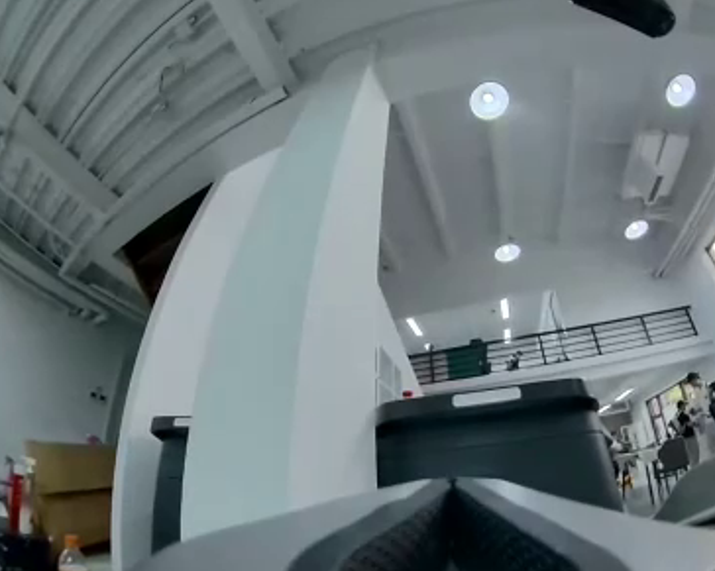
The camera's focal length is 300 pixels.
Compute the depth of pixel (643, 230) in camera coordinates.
approx. 4.20 meters

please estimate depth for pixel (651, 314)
approx. 4.11 meters

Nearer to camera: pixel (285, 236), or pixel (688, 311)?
pixel (285, 236)

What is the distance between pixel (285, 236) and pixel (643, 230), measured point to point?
approx. 6.86 meters

